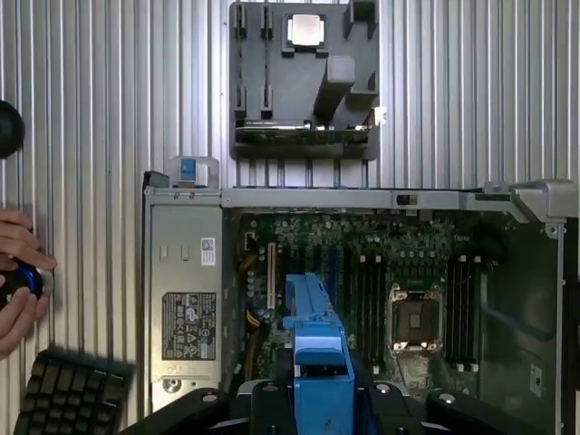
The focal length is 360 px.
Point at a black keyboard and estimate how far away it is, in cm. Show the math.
Position in the image: (75, 396)
Endpoints: (26, 390), (119, 410)
Size in pixels = sqrt((119 - 26)^2 + (410 - 390)^2) = 95 px
Physical size: about 12.1 cm
Depth = focal length * physical size / size in pixels = 360 * 12.1 / 95 = 45.9 cm
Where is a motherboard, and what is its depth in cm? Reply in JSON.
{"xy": [400, 272], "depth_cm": 48.3}
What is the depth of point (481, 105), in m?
0.504
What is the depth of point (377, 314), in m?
0.487
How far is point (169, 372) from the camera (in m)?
0.333
